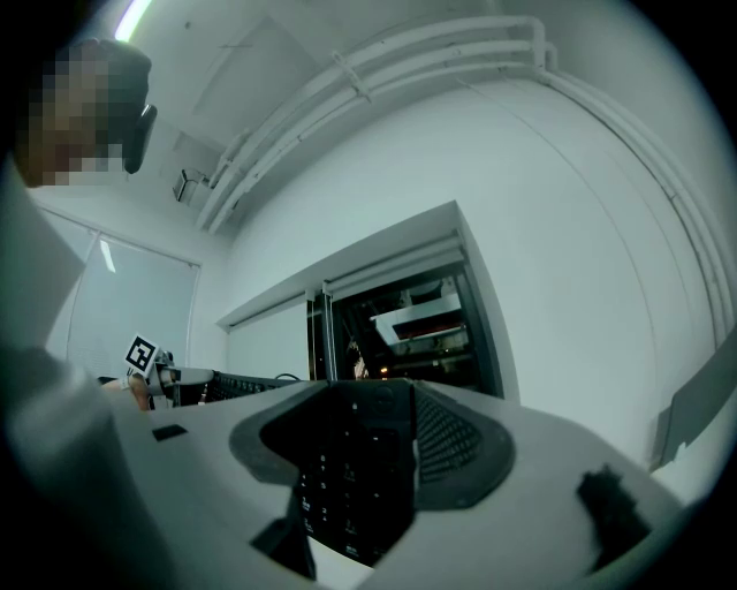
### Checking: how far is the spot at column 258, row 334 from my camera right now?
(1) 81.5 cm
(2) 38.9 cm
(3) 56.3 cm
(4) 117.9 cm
4

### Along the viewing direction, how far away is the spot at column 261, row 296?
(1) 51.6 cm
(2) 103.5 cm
2

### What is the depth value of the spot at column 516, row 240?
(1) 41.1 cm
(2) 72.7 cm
1

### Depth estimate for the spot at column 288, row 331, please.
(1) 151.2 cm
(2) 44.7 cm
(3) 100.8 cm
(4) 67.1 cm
3

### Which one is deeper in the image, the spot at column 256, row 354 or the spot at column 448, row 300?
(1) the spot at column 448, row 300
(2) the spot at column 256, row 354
2

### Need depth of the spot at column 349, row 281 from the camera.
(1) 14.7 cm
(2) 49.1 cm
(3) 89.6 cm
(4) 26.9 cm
3

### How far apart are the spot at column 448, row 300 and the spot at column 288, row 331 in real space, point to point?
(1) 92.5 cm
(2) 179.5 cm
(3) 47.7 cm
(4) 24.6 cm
1

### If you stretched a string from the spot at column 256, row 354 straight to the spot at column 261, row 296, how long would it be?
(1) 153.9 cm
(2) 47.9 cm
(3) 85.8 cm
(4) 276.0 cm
2

